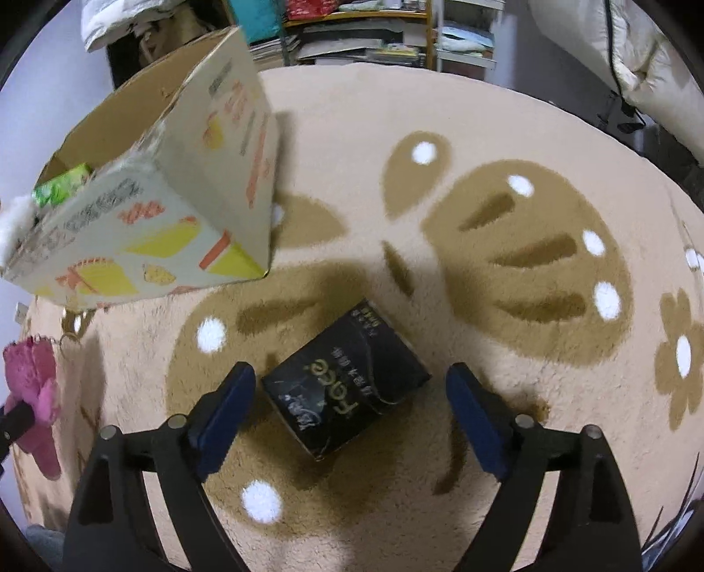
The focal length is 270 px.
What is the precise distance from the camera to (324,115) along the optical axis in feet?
0.720

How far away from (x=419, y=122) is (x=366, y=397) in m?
0.222

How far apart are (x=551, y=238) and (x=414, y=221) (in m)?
0.096

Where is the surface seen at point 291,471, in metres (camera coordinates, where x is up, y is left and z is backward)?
(-0.093, 0.031, -0.117)

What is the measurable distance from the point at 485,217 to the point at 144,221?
18.5 cm

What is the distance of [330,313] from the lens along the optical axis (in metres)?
0.144

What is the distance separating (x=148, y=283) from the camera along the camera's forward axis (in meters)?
0.138

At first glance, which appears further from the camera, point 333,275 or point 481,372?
point 333,275

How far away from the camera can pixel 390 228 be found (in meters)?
0.159

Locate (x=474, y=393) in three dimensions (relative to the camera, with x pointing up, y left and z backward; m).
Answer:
(-0.036, -0.044, -0.086)

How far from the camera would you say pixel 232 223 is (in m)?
0.117

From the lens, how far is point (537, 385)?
0.373ft

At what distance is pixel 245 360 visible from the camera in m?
0.141

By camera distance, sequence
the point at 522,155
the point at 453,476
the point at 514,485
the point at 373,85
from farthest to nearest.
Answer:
the point at 373,85 > the point at 522,155 > the point at 453,476 > the point at 514,485

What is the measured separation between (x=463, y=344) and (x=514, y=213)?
0.097 m

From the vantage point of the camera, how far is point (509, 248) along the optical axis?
0.144 m

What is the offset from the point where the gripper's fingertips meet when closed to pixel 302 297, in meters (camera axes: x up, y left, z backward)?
(0.034, 0.028, -0.020)

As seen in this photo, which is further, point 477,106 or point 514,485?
point 477,106

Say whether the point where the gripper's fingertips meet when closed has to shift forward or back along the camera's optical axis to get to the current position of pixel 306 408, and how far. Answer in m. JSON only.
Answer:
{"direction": "back", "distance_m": 0.021}

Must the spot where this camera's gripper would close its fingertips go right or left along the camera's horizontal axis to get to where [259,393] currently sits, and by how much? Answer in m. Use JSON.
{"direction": "left", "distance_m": 0.051}

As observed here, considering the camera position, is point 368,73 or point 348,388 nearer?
point 348,388

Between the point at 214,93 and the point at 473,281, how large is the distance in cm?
16.4

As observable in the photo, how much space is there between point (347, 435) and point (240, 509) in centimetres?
9.0

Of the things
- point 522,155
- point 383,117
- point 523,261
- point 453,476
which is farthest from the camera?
point 383,117

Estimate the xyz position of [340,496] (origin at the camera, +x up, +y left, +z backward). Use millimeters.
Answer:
(-103, 6, -109)

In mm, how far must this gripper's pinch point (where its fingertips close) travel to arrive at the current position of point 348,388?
20

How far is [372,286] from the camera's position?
5.77 inches
